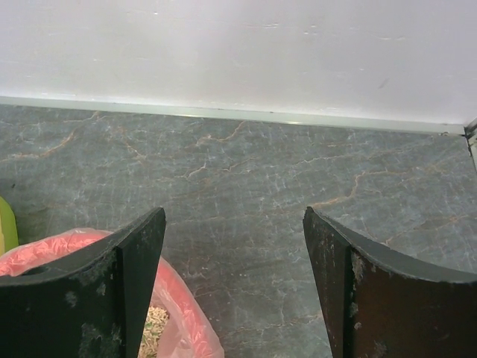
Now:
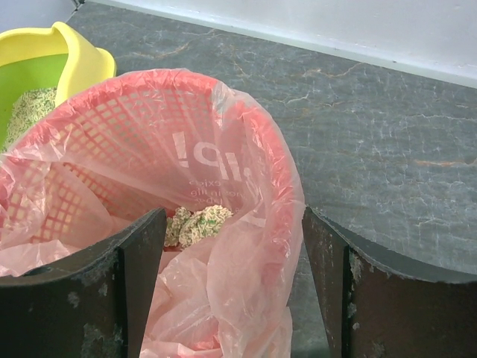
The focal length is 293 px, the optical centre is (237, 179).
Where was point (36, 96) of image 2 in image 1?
out of view
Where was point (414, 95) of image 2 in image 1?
[294, 143]
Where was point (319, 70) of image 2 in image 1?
[209, 136]
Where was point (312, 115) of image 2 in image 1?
[214, 183]
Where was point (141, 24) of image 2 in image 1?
[14, 119]
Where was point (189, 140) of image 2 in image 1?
hidden
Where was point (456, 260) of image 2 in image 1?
hidden
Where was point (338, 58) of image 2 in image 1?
[223, 120]
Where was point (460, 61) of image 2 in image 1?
[320, 106]
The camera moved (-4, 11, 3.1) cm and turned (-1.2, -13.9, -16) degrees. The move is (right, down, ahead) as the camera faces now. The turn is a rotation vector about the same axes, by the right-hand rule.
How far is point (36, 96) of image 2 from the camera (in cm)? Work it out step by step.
Match in image 1: out of view, so can't triangulate
Depth by eye ≈ 58.0 cm
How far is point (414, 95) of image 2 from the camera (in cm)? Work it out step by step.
Match in image 1: (294, 143)
Lens distortion: small
Corrected for the turn = (294, 143) rotated by (1.2, 13.9, 16) degrees = (382, 163)
Disparity in y = 163 - 95 = 68 px
Pixels from centre = 163 - 179 = -16 px
Depth = (focal length × move down - pixels from centre × move ahead) / disparity = (293 × 11 - (-16) × 3.1) / 68 = (3223 - (-49.6)) / 68 = 3272.6 / 68 = 48.1 cm
